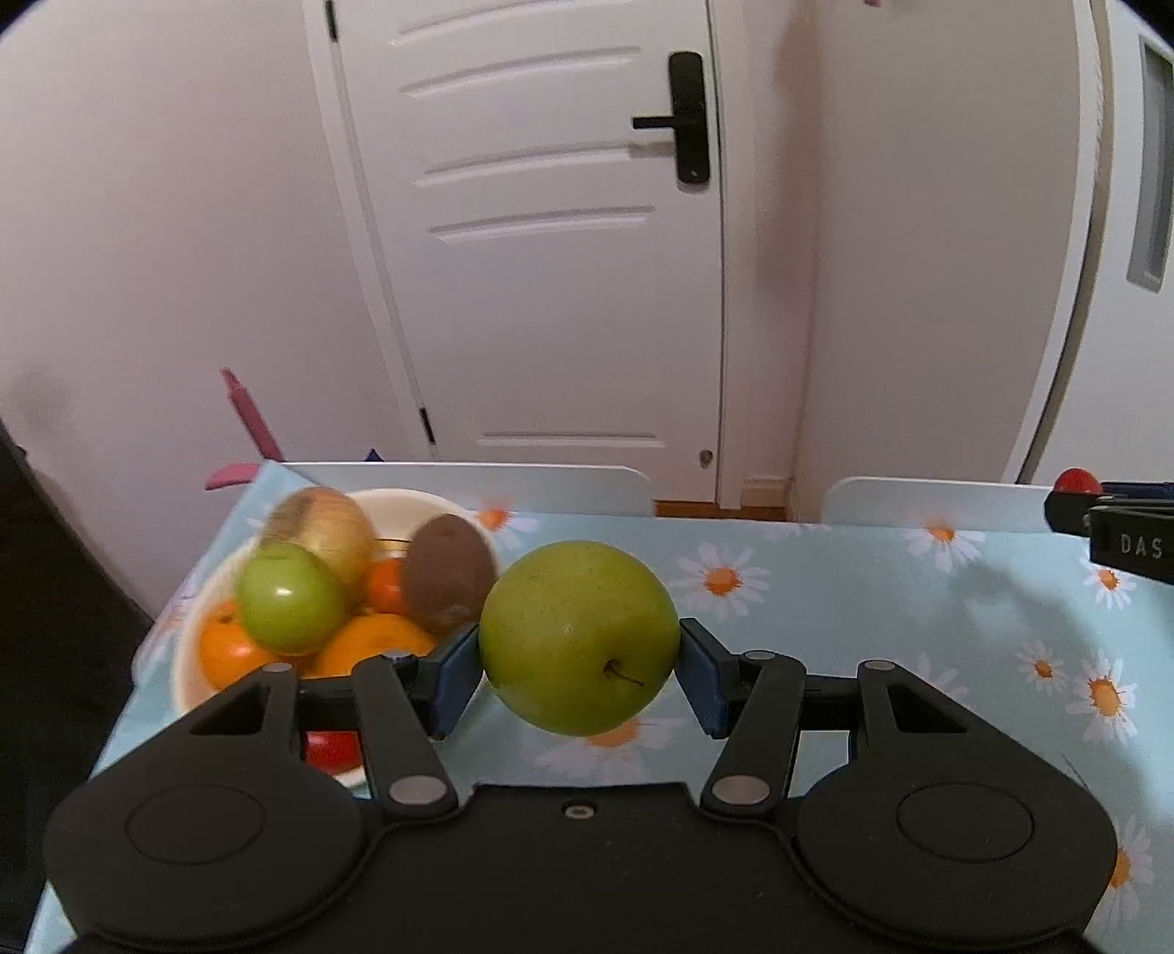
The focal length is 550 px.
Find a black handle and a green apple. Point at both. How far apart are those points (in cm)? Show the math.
Black handle: pixel (687, 74), depth ~ 74.6 cm
Green apple: pixel (580, 630), depth ~ 12.4 cm
Offset across the image ~ 83.4 cm
Depth offset = 74.6 - 12.4 = 62.2 cm
Distance = sqrt(offset across the image**2 + depth offset**2) = sqrt(83.4**2 + 62.2**2) = 104.0 cm
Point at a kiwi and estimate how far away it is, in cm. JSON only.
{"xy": [446, 577], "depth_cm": 24.1}
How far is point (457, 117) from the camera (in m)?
0.874
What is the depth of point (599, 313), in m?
1.131
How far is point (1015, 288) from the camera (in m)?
0.296
